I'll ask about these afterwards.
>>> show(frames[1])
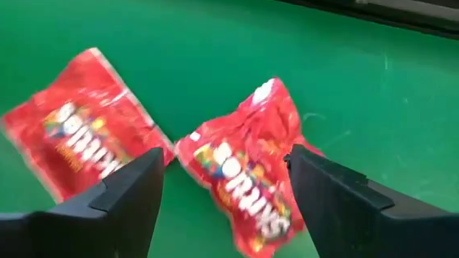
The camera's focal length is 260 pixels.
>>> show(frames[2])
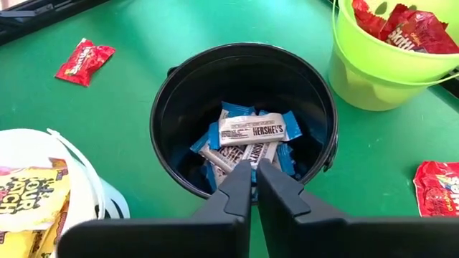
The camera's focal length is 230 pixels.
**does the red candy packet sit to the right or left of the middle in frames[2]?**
Right.

